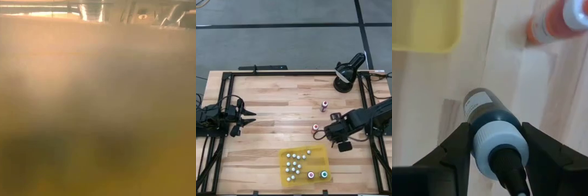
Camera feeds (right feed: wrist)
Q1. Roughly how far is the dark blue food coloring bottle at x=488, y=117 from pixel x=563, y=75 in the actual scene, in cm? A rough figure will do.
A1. Around 17cm, point to point.

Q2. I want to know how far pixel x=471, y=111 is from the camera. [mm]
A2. 119mm from the camera.

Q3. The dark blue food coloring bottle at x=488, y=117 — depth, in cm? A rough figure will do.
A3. Roughly 10cm from the viewpoint.

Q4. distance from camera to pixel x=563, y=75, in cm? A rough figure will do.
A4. The depth is 23cm.

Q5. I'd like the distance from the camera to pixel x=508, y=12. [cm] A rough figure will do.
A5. 21cm or so.

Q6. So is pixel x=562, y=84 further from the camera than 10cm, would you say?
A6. yes

